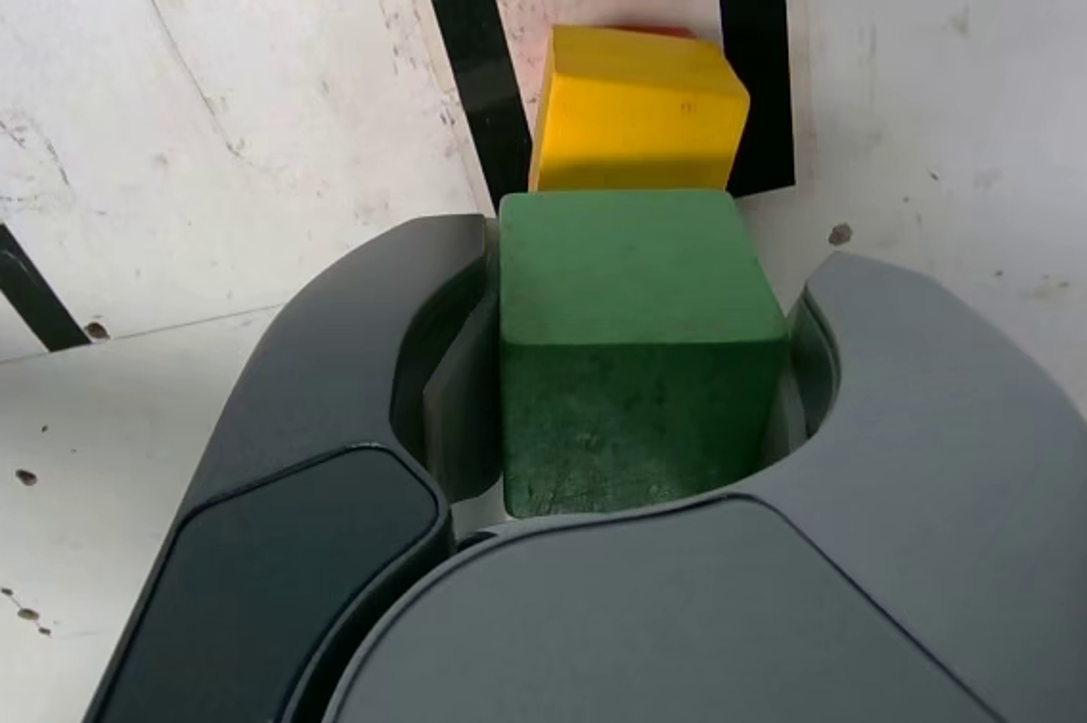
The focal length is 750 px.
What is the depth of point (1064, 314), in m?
0.261
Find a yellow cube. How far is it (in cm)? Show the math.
Position in the image: (636, 113)
Edge pixels: (540, 108), (749, 108)
Span in pixels = 749 - 540 = 209 px
Actual span: about 4.1 cm
Distance = focal length * actual span / span in pixels = 750 * 4.1 / 209 = 14.7 cm
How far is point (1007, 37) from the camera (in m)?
0.210
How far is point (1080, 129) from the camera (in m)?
0.224
